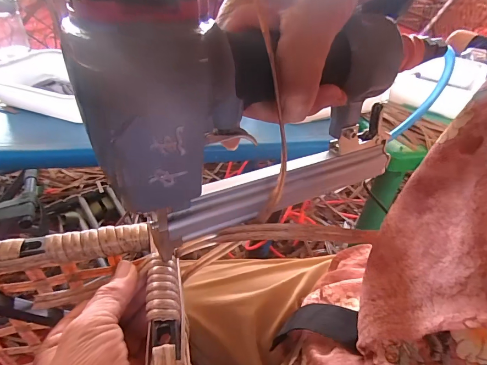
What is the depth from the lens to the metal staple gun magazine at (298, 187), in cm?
25.2
